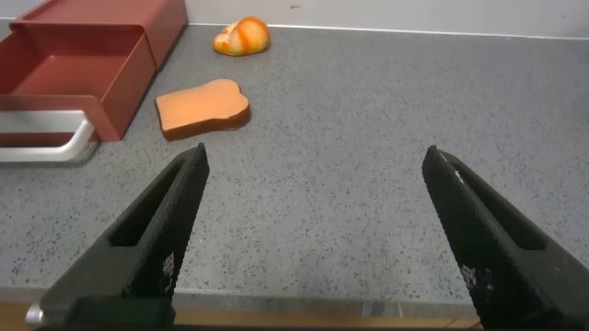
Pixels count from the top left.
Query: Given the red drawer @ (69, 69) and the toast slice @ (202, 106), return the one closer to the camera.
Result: the toast slice
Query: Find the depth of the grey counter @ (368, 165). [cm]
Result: 35.0 cm
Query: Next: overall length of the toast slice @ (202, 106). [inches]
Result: 4.4 in
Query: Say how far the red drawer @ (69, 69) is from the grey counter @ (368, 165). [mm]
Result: 492 mm
